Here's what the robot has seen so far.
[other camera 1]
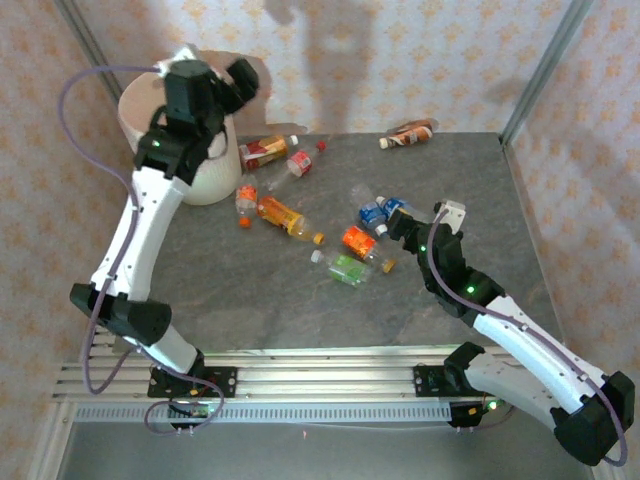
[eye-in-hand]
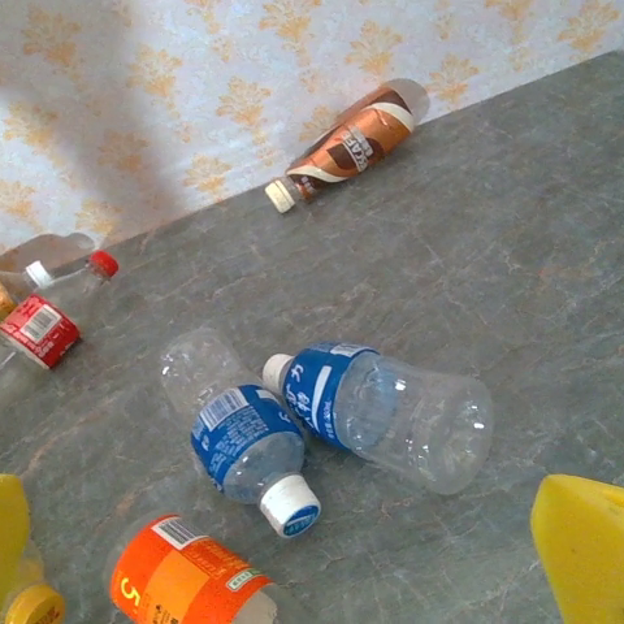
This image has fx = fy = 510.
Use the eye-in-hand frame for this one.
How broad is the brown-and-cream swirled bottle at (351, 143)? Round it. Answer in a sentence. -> It measures about 2 inches.
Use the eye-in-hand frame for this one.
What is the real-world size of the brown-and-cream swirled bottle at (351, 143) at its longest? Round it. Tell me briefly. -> Somewhere around 8 inches.
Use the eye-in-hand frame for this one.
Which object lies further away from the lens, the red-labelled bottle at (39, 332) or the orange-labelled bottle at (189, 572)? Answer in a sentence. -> The red-labelled bottle lies farther out.
